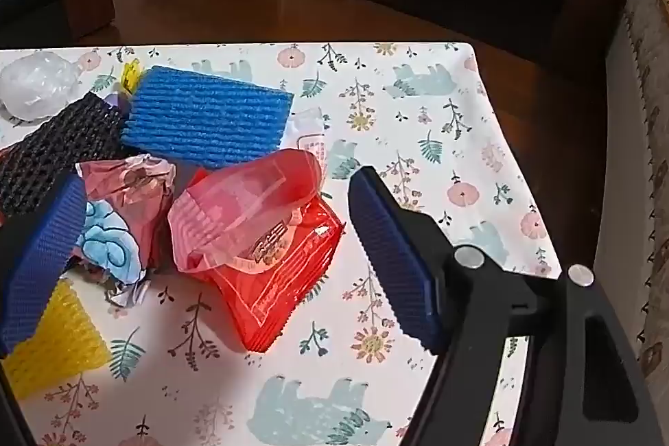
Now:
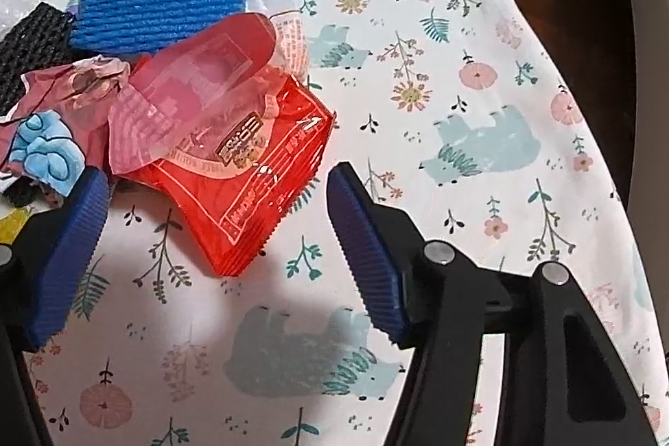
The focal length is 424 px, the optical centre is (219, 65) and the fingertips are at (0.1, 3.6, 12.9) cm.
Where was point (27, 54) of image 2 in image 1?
[74, 140]
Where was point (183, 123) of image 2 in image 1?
[225, 227]
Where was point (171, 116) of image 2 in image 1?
[215, 220]
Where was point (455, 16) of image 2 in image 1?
[448, 138]
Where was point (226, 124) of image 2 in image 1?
[260, 229]
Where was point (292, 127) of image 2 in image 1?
[310, 233]
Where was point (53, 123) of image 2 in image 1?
[108, 214]
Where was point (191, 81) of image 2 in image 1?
[237, 193]
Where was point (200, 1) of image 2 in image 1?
[247, 123]
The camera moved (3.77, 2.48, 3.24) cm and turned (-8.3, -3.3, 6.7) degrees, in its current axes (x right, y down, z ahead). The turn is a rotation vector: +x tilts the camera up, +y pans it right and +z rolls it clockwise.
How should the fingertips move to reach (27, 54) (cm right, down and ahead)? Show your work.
Match in image 1: (74, 140)
Lens distortion: too large to triangulate
Estimated depth ~ 21.7 cm
Right of the camera ~ -10.6 cm
Down from the camera ~ -0.6 cm
Offset = (right, down, depth) - fingertips = (-10.6, -0.6, 21.7) - (0.1, 3.6, 12.9) = (-10.7, -4.2, 8.8) cm
Is that point where the fingertips would close? no
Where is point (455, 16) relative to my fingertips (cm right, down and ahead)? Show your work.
Match in image 1: (448, 138)
Lens distortion: too large to triangulate
Estimated depth ~ 23.8 cm
Right of the camera ~ 15.0 cm
Down from the camera ~ -3.1 cm
Offset = (right, down, depth) - fingertips = (15.0, -3.1, 23.8) - (0.1, 3.6, 12.9) = (14.9, -6.7, 10.9) cm
Is that point where the fingertips would close? no
